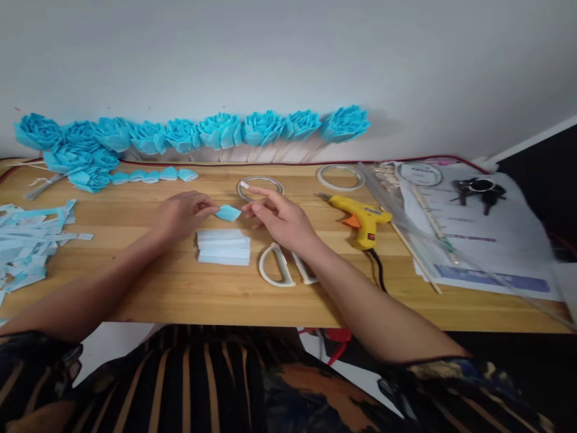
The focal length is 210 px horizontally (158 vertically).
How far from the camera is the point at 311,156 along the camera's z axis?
50.5cm

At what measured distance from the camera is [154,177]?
361mm

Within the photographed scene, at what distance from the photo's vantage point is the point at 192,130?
328 millimetres

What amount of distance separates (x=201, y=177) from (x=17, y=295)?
0.387 meters

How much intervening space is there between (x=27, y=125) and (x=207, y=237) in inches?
13.38

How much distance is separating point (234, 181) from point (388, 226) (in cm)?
29.3

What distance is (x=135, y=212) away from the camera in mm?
311

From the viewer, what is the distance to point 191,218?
27.9 cm

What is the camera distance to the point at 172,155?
1.346ft

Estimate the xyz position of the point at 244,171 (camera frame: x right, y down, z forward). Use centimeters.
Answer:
(-9.0, -12.7, 44.9)

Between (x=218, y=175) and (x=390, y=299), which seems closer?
(x=390, y=299)

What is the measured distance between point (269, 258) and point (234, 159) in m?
0.285

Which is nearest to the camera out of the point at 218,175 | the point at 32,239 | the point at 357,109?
the point at 32,239

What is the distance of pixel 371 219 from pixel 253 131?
27.3 centimetres

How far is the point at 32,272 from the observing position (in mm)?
205

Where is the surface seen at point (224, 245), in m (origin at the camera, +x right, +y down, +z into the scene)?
(-0.094, 0.059, 0.312)

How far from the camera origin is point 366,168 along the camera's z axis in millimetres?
520

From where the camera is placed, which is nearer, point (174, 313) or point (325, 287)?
point (174, 313)

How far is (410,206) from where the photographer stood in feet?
1.559

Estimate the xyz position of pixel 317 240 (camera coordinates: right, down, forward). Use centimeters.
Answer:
(3.3, 4.0, 30.0)

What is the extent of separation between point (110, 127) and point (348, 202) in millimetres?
439

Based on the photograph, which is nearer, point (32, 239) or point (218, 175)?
point (32, 239)

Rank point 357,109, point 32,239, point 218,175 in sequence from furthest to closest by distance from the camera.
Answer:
point 218,175
point 357,109
point 32,239
